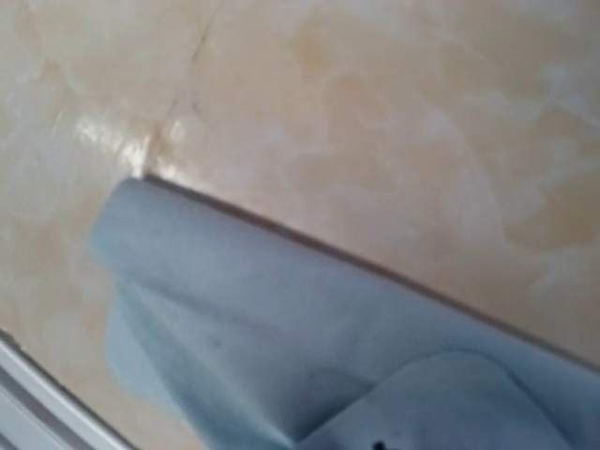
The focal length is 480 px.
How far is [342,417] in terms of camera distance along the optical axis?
0.327ft

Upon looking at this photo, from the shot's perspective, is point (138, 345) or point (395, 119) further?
point (138, 345)

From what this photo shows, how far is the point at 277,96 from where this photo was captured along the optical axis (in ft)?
0.349

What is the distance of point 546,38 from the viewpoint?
0.088 meters

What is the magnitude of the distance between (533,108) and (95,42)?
0.358 ft

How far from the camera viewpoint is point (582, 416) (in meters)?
0.088

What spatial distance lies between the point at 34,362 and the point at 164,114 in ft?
0.312

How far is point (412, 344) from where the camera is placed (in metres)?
0.097

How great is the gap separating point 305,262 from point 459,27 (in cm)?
6.0

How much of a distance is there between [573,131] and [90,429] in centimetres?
15.9

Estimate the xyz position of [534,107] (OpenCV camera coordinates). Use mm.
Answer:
(50, -24, 91)

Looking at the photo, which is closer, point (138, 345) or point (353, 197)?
point (353, 197)

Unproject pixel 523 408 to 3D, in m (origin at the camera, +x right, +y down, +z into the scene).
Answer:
(0.047, 0.038, 0.090)

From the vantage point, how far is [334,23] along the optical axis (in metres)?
0.100

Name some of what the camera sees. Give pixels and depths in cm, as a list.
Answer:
- cloth (281, 328): 10.4 cm

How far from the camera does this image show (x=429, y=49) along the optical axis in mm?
95

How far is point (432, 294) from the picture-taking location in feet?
0.340

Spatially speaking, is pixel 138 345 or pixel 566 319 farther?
pixel 138 345
